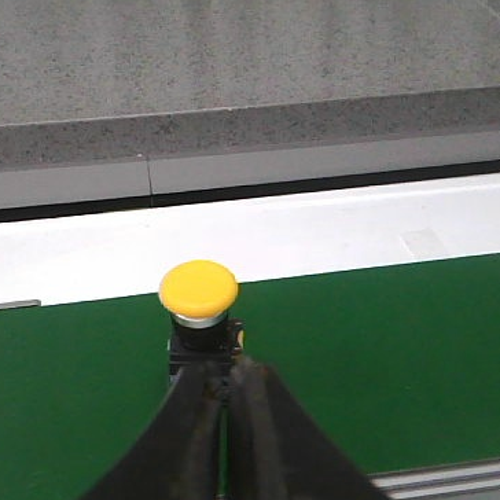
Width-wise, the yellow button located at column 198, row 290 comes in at 4 centimeters.
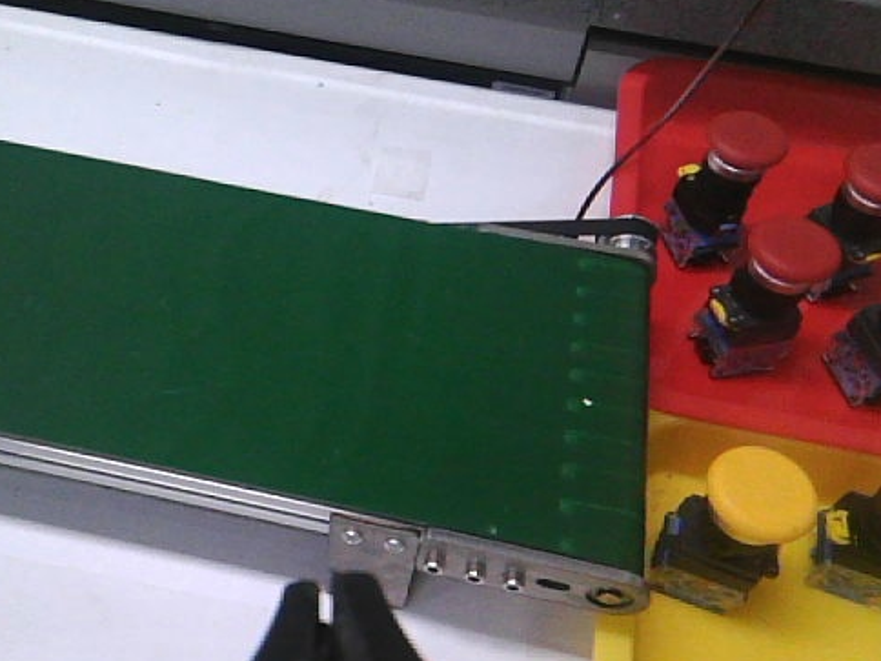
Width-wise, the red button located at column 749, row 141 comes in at 3 centimeters.
